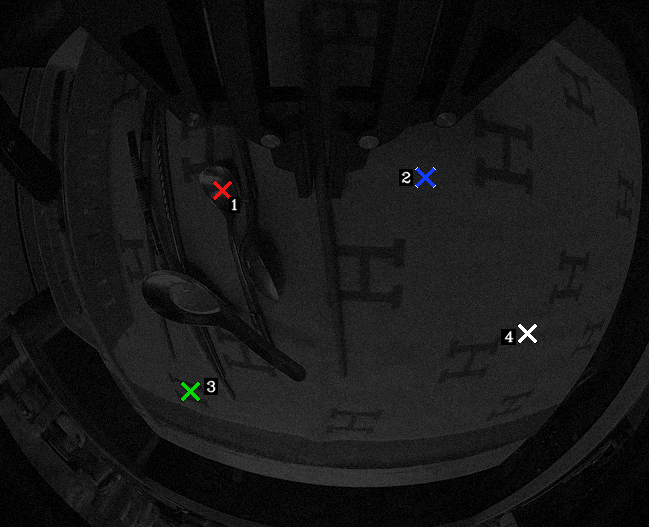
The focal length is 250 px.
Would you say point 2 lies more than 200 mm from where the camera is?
No
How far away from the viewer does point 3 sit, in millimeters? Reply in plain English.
About 208 mm.
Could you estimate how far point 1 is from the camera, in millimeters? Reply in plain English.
Maybe 127 mm.
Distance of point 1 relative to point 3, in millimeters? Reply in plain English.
Around 219 mm, point to point.
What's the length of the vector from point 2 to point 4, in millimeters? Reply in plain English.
Approximately 152 mm.
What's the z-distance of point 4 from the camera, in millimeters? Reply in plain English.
144 mm from the camera.
